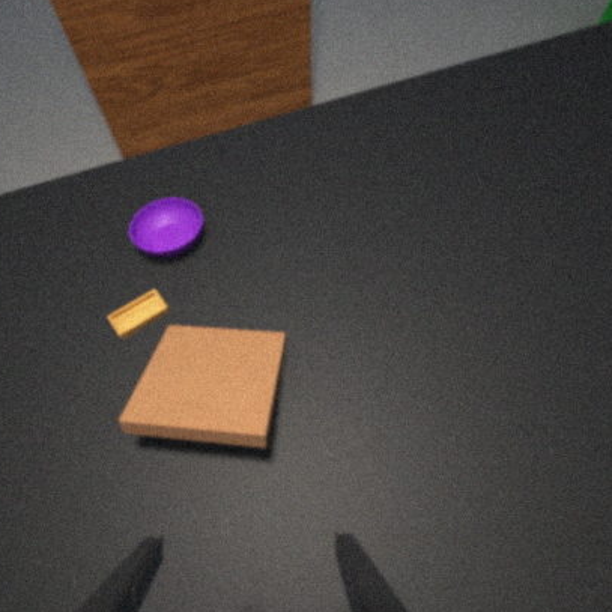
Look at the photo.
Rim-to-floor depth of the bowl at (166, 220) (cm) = 3
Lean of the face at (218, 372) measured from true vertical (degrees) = 71
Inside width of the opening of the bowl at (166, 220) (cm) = 10
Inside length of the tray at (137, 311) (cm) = 6
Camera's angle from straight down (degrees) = 34
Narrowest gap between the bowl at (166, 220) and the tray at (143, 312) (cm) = 5
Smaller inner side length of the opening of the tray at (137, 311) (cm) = 3
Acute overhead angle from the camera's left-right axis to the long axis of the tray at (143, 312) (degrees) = 38
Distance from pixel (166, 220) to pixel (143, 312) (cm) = 16
